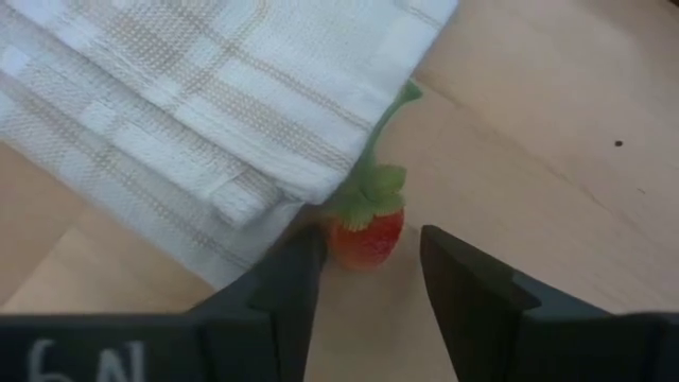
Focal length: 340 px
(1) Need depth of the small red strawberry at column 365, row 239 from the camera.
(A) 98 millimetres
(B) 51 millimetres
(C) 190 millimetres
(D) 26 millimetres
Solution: (A) 98 millimetres
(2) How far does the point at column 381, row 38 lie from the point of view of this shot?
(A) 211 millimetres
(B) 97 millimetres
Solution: (B) 97 millimetres
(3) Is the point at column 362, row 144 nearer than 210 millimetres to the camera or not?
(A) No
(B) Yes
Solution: (B) Yes
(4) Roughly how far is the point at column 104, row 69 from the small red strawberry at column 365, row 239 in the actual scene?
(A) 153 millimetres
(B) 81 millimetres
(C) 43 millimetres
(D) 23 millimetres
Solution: (B) 81 millimetres
